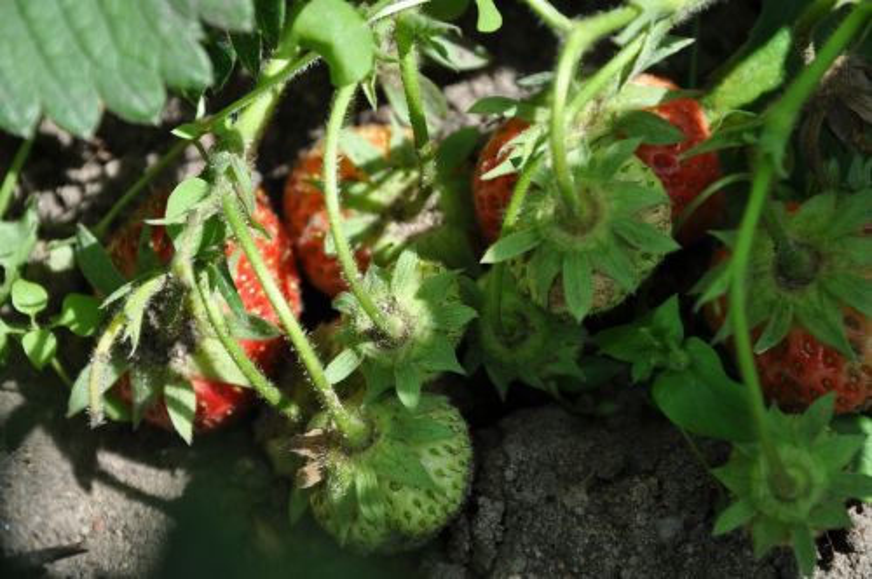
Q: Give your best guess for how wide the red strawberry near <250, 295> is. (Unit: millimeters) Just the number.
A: 28
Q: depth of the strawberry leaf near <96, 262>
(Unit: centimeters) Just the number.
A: 30
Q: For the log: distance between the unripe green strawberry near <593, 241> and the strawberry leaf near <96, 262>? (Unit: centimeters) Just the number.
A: 8
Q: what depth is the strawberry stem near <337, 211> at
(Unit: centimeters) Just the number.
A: 27
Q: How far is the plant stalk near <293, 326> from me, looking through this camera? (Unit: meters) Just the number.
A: 0.26
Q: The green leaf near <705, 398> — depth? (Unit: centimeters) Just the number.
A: 27
